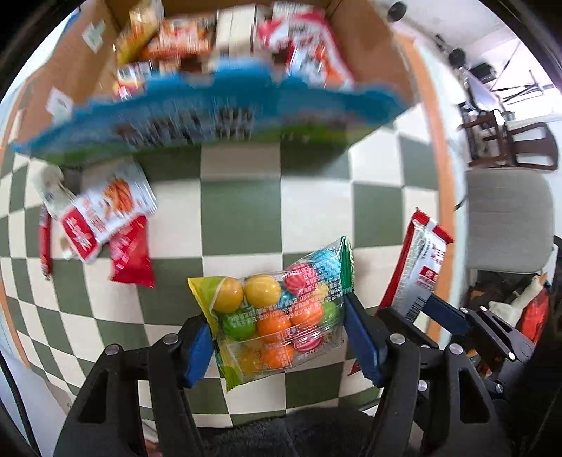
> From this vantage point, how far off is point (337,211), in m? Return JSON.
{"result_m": 0.20}
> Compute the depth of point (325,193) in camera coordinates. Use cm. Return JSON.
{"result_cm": 20}
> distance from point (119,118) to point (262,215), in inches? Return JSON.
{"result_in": 5}
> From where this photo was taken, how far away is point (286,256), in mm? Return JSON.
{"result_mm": 196}
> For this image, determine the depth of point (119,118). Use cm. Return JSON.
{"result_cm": 8}
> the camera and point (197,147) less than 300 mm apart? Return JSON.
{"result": true}
